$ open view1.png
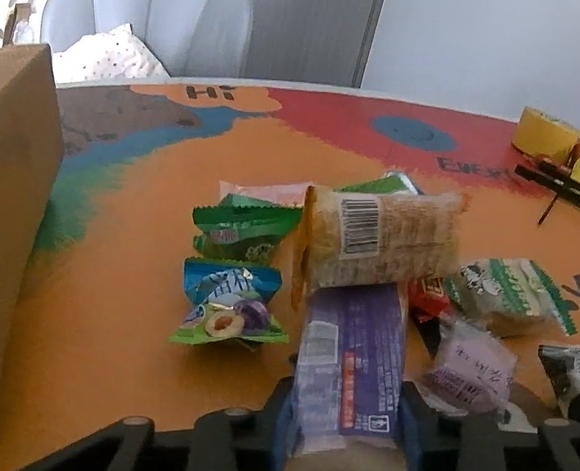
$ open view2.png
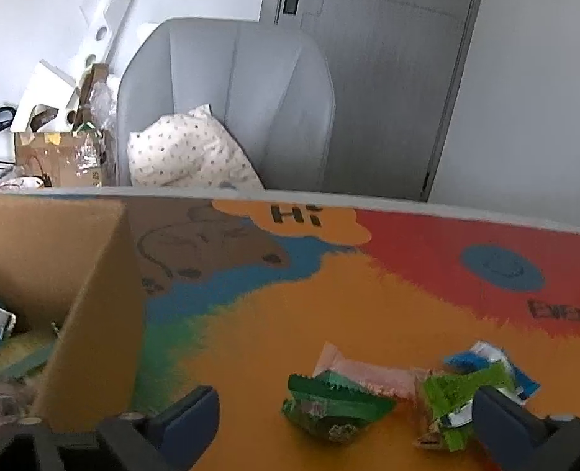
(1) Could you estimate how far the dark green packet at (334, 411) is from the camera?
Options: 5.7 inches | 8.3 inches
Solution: 8.3 inches
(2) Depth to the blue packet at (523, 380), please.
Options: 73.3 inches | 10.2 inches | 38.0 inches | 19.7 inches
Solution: 10.2 inches
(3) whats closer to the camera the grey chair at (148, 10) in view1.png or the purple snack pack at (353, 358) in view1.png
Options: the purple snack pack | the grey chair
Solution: the purple snack pack
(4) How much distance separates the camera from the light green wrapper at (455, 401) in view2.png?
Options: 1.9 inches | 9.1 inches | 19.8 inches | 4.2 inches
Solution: 9.1 inches
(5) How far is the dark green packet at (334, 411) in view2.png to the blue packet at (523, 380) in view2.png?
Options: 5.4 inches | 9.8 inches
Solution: 5.4 inches
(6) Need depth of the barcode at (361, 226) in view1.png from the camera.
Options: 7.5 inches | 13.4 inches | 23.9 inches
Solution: 7.5 inches
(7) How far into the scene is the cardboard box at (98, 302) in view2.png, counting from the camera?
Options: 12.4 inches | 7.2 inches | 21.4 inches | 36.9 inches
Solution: 7.2 inches
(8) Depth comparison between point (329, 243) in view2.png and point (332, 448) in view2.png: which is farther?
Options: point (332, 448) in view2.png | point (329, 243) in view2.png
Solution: point (329, 243) in view2.png
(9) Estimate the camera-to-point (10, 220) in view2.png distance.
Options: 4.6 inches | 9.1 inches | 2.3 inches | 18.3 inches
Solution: 9.1 inches
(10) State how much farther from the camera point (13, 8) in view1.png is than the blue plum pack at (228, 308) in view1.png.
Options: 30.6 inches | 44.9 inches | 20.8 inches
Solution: 44.9 inches
